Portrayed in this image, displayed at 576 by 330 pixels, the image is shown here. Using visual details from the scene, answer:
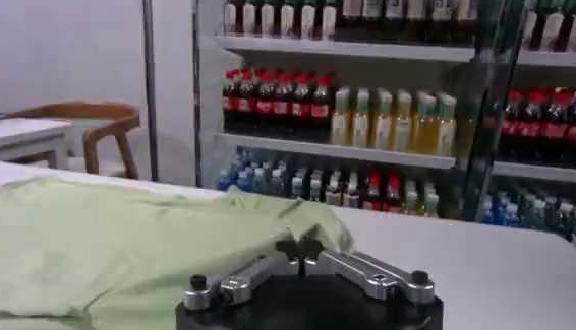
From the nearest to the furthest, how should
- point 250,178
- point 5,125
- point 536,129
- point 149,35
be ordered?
point 5,125 < point 536,129 < point 250,178 < point 149,35

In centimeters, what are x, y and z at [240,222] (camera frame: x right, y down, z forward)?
(-6.4, 7.9, 45.5)

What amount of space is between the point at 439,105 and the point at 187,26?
4.501 ft

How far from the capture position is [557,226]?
1145 millimetres

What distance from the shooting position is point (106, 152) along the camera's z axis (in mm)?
2187

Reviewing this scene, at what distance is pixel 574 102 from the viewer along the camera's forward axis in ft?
3.556

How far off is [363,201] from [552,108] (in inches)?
26.78

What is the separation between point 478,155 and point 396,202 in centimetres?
31.8

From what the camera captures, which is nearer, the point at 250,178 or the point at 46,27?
the point at 250,178

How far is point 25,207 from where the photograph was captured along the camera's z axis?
1.524 feet

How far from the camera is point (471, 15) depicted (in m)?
1.083

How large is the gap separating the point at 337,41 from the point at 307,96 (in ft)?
0.713

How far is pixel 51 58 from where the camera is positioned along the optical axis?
2.090 m

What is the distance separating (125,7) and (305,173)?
142.4 centimetres

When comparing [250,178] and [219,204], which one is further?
[250,178]

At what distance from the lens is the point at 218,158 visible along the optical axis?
4.636ft

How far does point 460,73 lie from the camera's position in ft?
3.989

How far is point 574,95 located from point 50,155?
1697mm

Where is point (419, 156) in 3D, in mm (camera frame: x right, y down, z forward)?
(454, -27, 1158)

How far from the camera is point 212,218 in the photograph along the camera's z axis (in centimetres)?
46.5

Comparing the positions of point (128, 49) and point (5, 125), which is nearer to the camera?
point (5, 125)

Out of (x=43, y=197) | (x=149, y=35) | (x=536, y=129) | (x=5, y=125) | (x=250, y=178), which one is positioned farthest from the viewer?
(x=149, y=35)

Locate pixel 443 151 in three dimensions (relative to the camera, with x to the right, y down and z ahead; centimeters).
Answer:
(53.9, -4.5, 116.7)
